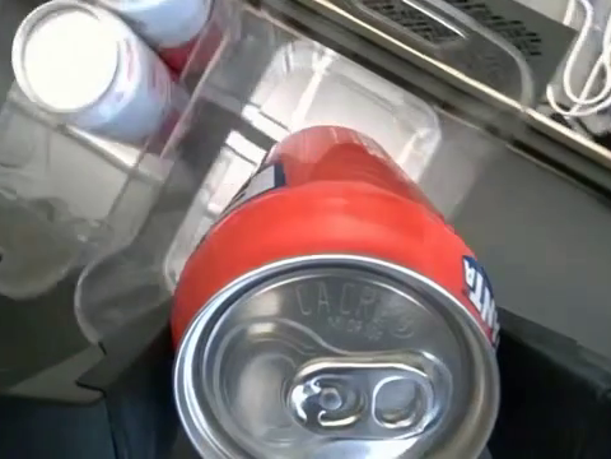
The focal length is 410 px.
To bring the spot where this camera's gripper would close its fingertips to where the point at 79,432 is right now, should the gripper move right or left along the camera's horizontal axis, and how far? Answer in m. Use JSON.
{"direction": "left", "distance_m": 0.033}

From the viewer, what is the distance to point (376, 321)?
0.239 ft

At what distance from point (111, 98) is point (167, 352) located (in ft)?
0.588

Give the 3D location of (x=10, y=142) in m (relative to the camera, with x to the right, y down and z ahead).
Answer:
(-0.247, -0.073, 0.330)

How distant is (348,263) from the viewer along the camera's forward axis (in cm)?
6.9

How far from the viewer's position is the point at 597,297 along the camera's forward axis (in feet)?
1.100

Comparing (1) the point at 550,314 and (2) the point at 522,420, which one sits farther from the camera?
(1) the point at 550,314

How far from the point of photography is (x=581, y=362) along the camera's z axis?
69mm

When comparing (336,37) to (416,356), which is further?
(336,37)

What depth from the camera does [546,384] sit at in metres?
0.069

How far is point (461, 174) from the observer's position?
1.088 feet

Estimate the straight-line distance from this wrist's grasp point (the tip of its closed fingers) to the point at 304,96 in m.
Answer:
0.250

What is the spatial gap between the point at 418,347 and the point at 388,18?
312 mm

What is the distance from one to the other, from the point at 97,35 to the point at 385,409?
0.221 metres

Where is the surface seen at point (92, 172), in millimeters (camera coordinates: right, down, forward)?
(-176, -47, 331)

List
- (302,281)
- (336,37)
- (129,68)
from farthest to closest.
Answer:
1. (336,37)
2. (129,68)
3. (302,281)

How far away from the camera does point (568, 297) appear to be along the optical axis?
335 millimetres

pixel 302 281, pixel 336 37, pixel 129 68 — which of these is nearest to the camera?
pixel 302 281

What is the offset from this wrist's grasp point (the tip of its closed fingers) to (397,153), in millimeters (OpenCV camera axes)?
(67, -79, 220)

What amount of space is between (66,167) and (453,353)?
0.349m

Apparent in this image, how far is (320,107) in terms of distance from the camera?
327 millimetres

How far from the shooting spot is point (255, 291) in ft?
0.231

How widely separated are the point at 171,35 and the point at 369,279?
0.232 m

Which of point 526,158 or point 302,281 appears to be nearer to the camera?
point 302,281

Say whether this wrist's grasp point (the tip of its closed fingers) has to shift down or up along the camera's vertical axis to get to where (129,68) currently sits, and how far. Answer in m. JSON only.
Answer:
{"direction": "up", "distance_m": 0.104}

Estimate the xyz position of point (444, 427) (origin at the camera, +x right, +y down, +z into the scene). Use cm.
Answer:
(2.6, 3.7, 7.7)
